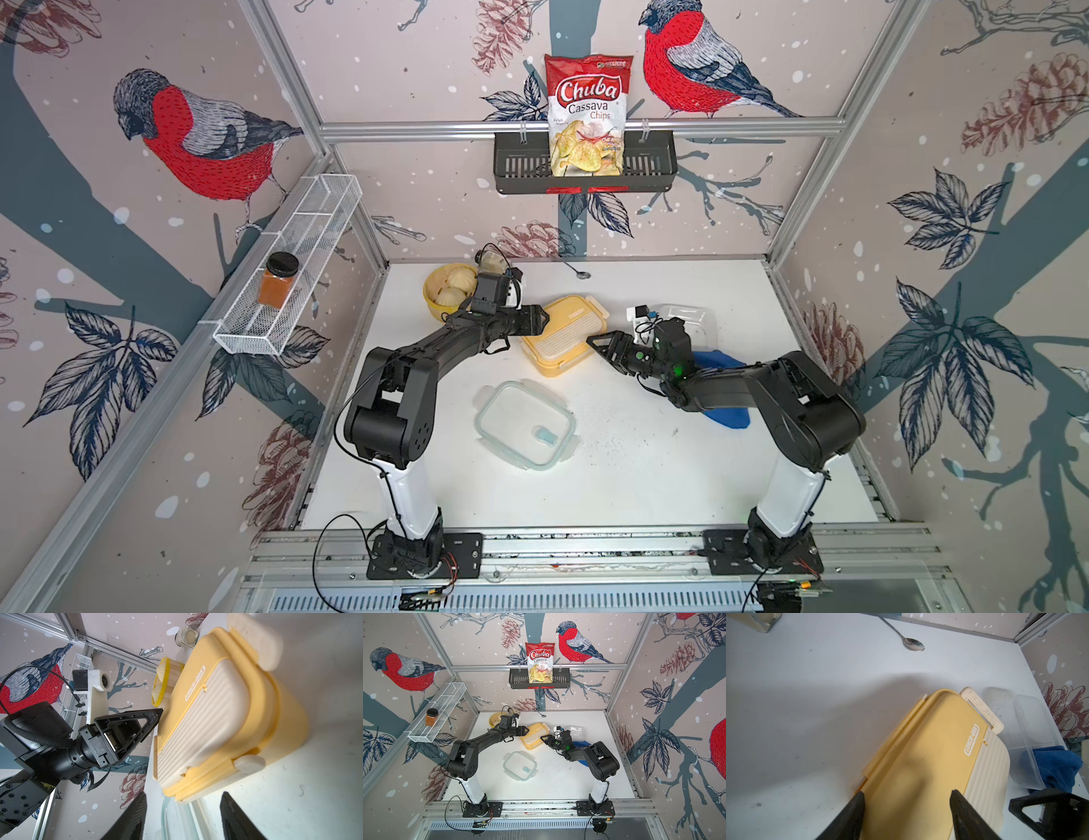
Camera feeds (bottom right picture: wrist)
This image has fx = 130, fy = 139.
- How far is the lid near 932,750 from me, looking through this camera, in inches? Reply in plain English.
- The lid near 932,750 has a depth from the camera of 4.8 in.
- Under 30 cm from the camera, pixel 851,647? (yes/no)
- yes
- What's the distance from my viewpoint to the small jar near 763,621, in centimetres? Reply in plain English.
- From the lens, the small jar near 763,621 is about 16.0 cm away.
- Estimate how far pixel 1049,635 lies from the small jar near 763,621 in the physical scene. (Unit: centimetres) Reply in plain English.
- Going straight from the small jar near 763,621 to pixel 1049,635 covers 84.3 cm.
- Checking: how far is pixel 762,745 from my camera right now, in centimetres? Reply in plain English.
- The distance from the camera to pixel 762,745 is 14.0 cm.
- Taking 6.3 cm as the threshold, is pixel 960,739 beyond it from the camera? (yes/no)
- yes
